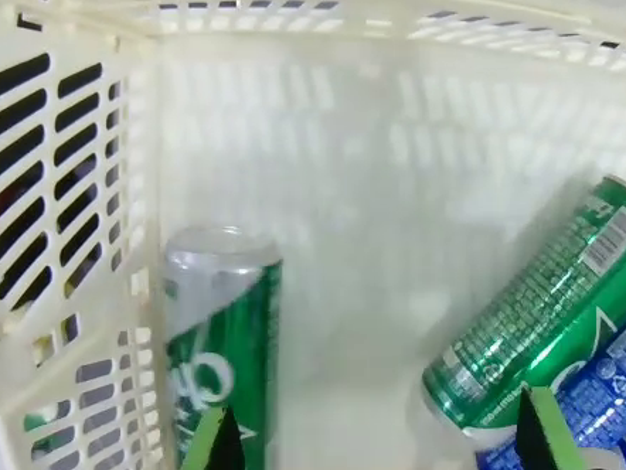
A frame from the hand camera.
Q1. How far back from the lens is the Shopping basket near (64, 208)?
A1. 16.9 cm

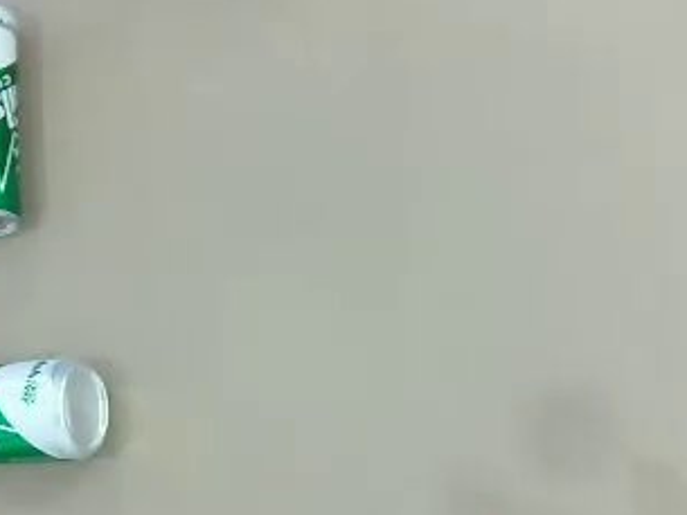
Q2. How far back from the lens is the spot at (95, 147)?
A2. 43.1 cm

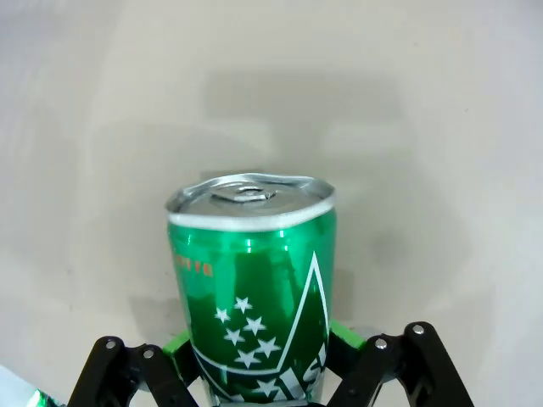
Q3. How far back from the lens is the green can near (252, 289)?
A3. 7.4 cm

